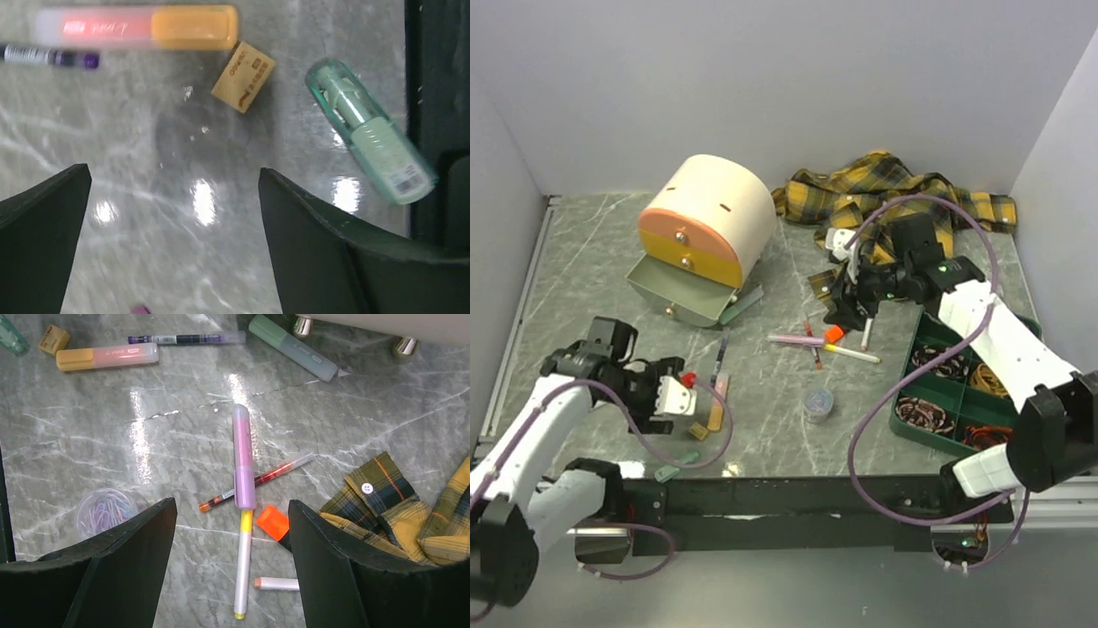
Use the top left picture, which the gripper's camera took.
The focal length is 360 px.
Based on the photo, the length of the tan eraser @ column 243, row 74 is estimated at 3.2cm.
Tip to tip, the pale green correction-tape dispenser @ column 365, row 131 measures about 8.8cm.
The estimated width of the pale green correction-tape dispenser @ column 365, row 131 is 2.5cm.
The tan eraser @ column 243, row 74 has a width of 2.2cm.
